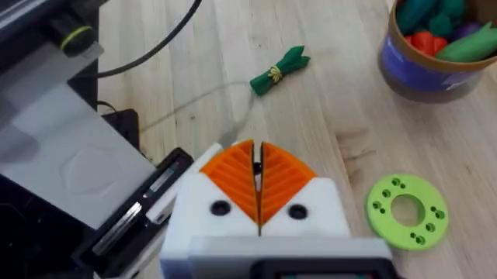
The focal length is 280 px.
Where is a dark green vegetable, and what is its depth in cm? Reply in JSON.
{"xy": [280, 69], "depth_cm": 42.1}
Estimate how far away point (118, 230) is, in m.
0.19
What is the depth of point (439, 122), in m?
0.38
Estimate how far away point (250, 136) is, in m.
0.41
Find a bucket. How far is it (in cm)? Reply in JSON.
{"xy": [432, 60], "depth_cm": 31.3}
